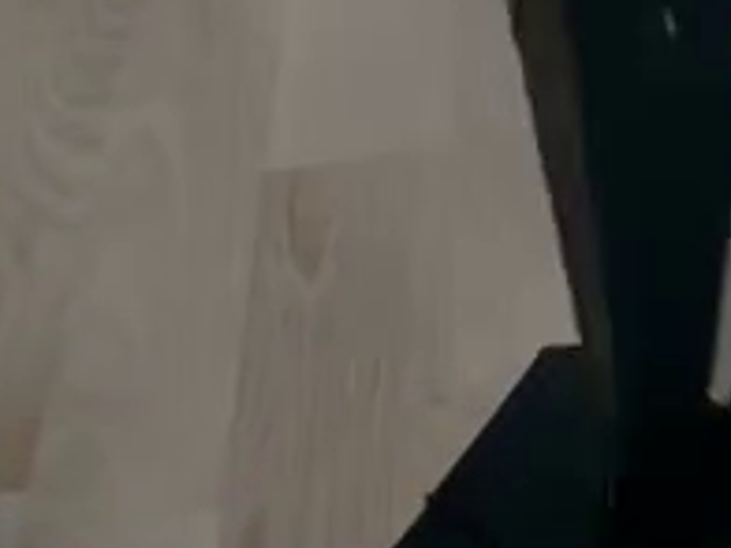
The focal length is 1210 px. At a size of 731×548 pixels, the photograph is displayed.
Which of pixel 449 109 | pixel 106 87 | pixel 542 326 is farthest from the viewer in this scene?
pixel 106 87

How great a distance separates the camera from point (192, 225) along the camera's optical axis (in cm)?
27.1

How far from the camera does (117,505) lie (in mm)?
242

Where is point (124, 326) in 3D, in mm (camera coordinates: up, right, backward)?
(-11, -50, -263)

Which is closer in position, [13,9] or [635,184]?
[635,184]

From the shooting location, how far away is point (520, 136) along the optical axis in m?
0.252

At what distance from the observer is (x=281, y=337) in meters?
0.248

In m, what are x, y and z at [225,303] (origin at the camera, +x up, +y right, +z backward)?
(-0.006, -0.028, -0.257)

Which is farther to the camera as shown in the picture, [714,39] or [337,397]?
[337,397]

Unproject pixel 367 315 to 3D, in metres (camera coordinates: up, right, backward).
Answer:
(-0.008, 0.001, -0.243)

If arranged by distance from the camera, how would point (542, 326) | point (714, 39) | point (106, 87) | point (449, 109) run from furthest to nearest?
1. point (106, 87)
2. point (449, 109)
3. point (542, 326)
4. point (714, 39)

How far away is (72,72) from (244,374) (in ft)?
0.357

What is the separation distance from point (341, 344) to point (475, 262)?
3.1 cm

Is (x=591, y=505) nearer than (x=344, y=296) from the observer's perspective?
Yes

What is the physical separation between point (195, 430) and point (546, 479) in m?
0.172

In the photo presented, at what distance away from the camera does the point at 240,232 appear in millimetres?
265

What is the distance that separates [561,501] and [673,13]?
0.031 m

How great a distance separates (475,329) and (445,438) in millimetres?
22

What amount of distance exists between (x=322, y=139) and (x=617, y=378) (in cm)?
19.8

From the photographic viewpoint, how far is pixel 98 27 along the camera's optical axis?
31.8 centimetres

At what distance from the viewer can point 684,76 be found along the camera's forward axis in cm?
7.3

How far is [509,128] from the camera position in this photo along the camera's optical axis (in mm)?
253

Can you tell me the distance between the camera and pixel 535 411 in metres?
0.091
